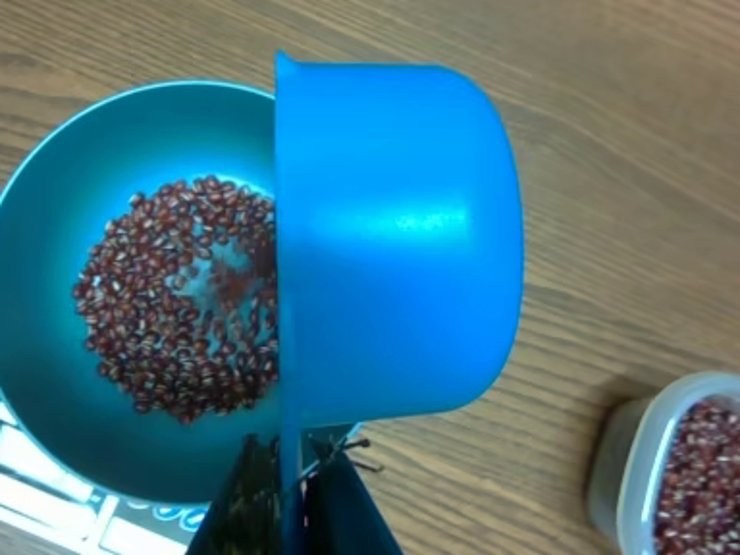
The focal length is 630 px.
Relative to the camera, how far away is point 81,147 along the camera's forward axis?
0.247 metres

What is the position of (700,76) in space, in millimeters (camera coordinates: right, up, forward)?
(217, 134, 428)

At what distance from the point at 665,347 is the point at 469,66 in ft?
0.687

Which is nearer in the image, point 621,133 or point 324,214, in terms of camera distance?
point 324,214

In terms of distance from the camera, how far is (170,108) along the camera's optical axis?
256 millimetres

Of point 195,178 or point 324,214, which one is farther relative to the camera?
point 195,178

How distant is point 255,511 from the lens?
0.231 ft

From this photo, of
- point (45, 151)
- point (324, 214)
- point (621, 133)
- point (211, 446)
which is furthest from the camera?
point (621, 133)

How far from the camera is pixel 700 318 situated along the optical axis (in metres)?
0.406

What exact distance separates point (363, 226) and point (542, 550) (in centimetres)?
33.5

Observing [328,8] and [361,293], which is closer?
[361,293]

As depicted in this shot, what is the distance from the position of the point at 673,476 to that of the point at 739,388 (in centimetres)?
5.5

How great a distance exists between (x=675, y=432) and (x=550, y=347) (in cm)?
8.5

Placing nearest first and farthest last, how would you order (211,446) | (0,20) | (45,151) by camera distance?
(45,151) → (211,446) → (0,20)

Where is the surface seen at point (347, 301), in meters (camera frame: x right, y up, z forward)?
(-0.003, -0.003, 0.087)

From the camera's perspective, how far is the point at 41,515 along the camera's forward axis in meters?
0.293

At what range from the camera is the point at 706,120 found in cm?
42.5

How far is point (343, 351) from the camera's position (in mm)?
89

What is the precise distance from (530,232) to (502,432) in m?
0.119

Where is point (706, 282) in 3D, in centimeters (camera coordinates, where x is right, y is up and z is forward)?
(20.9, -0.2, 41.0)

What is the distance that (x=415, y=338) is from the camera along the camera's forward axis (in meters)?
0.091

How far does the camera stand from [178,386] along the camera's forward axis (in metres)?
0.286

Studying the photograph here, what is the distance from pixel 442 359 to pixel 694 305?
1.198 ft
